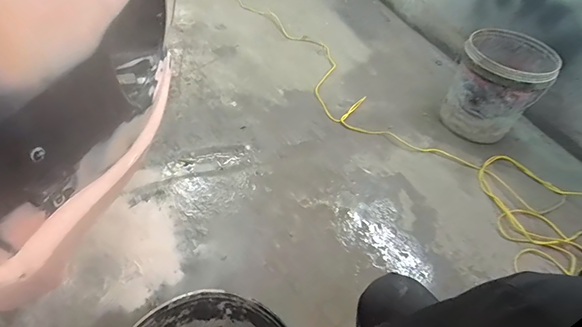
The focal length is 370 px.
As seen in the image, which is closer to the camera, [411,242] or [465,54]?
[411,242]

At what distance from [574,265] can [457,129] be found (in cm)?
56.4

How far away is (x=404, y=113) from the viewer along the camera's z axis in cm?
147.5

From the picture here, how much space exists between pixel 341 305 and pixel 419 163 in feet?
1.93

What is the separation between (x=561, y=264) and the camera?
1011 mm

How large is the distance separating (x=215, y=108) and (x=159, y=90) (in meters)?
0.92

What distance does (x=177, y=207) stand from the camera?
1096 mm

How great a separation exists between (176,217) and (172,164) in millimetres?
217

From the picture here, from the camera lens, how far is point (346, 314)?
3.032 feet

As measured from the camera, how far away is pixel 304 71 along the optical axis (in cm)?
167.9

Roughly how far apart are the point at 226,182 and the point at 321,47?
36.38 inches

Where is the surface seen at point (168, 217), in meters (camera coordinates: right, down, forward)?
(-0.360, 0.159, 1.077)

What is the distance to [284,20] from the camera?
1869mm

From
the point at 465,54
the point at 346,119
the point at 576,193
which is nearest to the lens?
the point at 576,193

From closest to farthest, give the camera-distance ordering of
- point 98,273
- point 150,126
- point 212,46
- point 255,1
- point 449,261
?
point 150,126
point 98,273
point 449,261
point 212,46
point 255,1

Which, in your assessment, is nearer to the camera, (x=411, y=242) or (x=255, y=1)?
(x=411, y=242)

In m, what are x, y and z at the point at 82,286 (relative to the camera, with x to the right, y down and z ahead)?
(-0.506, 0.297, 0.884)

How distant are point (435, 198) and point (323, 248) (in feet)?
1.39

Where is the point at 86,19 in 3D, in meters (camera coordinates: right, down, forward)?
(-0.171, -0.120, 0.305)

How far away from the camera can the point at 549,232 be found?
105.2cm

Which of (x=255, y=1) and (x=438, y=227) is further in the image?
(x=255, y=1)

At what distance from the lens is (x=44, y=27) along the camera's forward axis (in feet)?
0.90

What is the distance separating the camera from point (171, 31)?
66.79 inches
